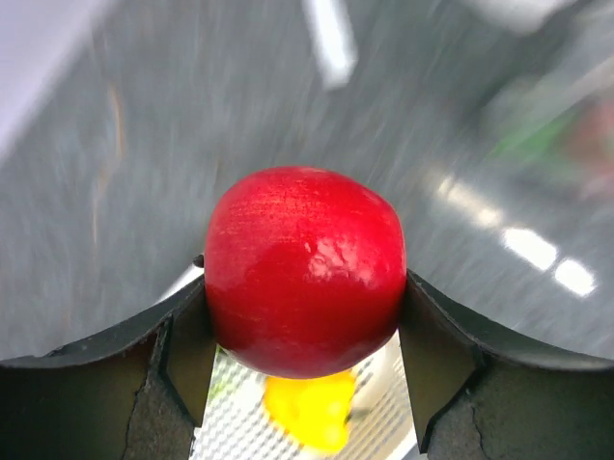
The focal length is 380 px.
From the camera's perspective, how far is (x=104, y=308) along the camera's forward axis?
1.417ft

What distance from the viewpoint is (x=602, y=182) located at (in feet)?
1.27

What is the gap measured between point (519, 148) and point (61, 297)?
1.762 feet

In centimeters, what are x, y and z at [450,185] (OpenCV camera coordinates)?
(15.3, -4.7, 40.1)

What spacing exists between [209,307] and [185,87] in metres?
0.37

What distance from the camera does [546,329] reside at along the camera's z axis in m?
0.39

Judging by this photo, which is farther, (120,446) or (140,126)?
(140,126)

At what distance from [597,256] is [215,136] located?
428 millimetres

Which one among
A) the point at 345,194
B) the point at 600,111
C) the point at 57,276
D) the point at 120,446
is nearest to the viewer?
the point at 120,446

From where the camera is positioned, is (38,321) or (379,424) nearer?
(379,424)

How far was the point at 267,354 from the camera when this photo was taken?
113mm

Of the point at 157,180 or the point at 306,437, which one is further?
the point at 157,180

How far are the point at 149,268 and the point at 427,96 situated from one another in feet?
1.18

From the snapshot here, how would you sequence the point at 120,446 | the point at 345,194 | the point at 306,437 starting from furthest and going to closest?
the point at 306,437 > the point at 345,194 > the point at 120,446

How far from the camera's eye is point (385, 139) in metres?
0.41

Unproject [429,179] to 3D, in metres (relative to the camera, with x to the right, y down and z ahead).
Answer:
(0.131, -0.054, 0.403)

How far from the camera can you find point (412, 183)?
40.4cm

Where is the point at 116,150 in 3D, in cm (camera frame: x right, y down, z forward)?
(-21.8, -9.0, 43.3)

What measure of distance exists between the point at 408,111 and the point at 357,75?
68mm

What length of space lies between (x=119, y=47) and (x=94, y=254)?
239 mm

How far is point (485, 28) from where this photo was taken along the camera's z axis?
400 millimetres

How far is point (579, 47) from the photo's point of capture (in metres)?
0.39

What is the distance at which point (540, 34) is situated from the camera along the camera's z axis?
0.39 meters
